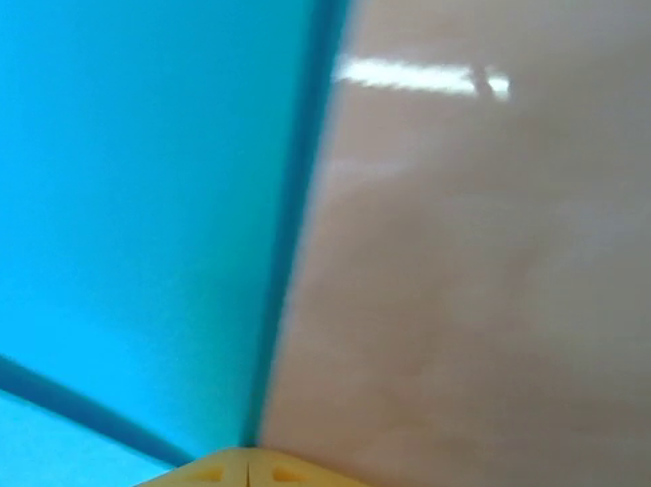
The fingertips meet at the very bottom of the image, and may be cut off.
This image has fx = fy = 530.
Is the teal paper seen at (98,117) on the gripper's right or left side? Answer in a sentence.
With the gripper as reference, the teal paper seen at (98,117) sits to the left.
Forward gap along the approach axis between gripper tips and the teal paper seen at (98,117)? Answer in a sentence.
To be level with the teal paper seen at (98,117), the gripper must still advance 13 millimeters.
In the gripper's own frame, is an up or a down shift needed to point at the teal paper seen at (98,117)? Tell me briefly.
Move up.
